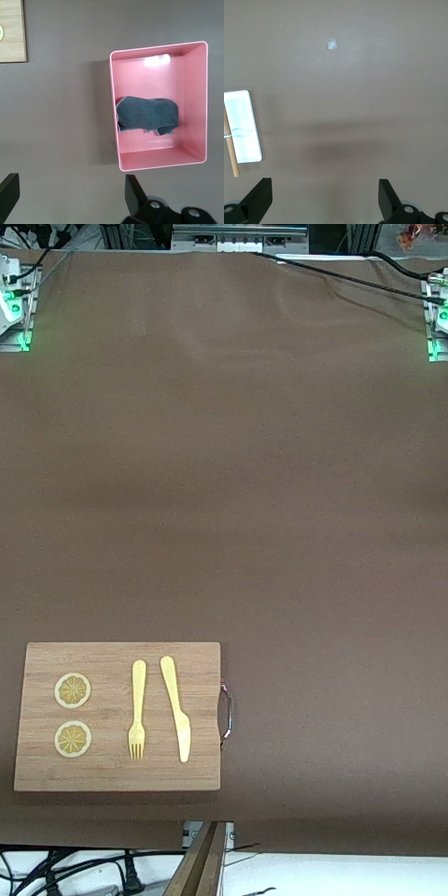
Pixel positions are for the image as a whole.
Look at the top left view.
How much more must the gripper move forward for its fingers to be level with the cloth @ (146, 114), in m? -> 0.365 metres
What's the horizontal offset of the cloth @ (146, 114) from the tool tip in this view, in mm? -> right by 191 millimetres
